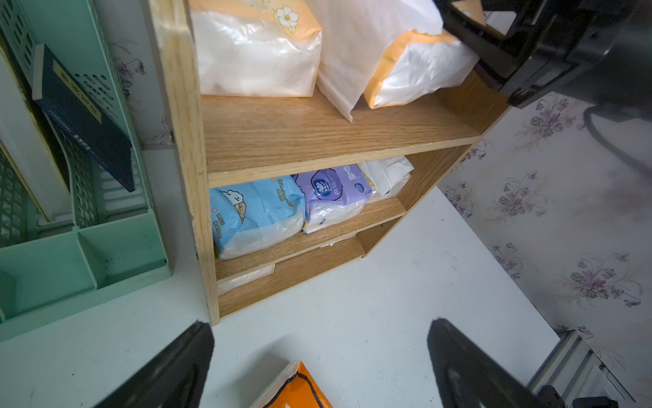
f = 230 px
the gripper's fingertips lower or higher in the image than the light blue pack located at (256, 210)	Lower.
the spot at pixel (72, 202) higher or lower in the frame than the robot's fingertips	Higher.
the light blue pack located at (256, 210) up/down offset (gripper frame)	Down: 2.6 centimeters.
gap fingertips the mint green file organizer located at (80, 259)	41.5 centimeters.
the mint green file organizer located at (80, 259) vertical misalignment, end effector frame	Down: 12.8 centimeters.
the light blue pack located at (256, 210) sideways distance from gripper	Left: 6.7 centimeters.
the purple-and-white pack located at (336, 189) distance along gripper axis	20.1 centimeters.
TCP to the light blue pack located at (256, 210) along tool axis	14.4 centimeters.
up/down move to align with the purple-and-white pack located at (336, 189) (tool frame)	Down: 2.9 centimeters.
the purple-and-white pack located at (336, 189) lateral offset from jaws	Right: 1.8 centimeters.
